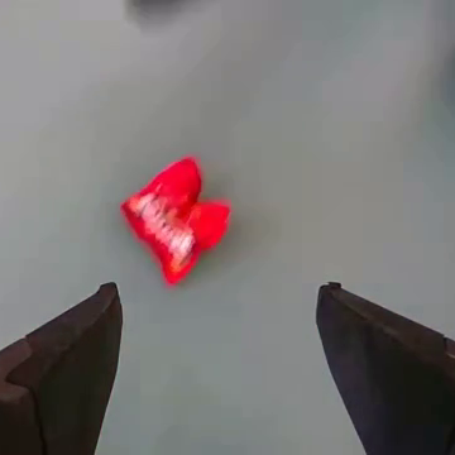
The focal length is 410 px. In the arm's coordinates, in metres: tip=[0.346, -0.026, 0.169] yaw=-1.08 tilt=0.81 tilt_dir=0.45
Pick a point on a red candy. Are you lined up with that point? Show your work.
Red candy: pixel (178, 225)
Going straight down, the gripper lands at: (190, 379)
Error right in the picture: about -0.009 m
Error up in the picture: about 0.096 m
Picture right, in the arm's axes = (cos(yaw), sin(yaw)) = (cos(-1.08), sin(-1.08)) = (0.471, -0.882)
Picture up, in the arm's axes = (-sin(yaw), cos(yaw)) = (0.882, 0.471)
Move = error right * picture right + error up * picture up = -0.009 * (0.471, -0.882) + 0.096 * (0.882, 0.471) = (0.080, 0.053) m
New position = tip + move = (0.346, -0.026) + (0.080, 0.053) = (0.426, 0.027) m
Distance to move = sqrt(0.080^2 + 0.053^2) = 0.096 m
Lined up (within 0.02 m)? 0.096 >= 0.02, so no
